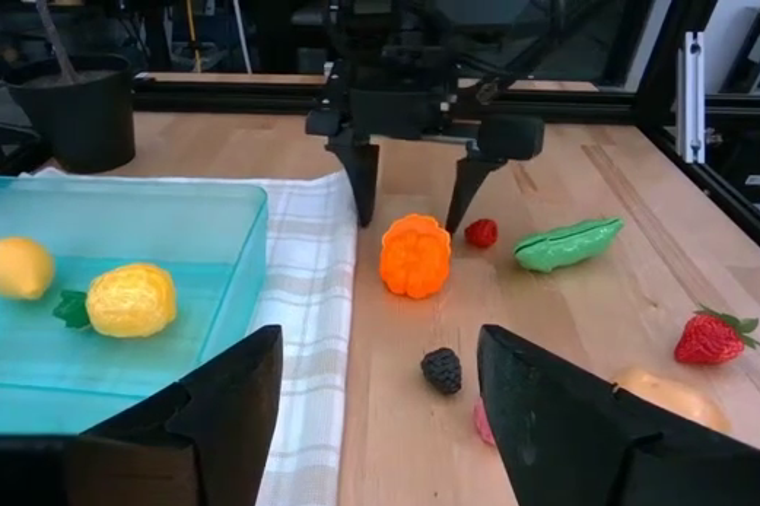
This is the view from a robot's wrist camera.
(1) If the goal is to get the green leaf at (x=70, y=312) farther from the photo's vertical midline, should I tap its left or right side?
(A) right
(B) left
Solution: (A)
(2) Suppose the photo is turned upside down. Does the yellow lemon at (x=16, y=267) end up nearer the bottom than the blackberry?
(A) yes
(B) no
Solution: (A)
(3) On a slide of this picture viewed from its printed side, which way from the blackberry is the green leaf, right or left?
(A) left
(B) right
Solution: (A)
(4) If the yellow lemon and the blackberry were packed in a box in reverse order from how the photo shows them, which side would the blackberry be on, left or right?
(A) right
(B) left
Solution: (B)
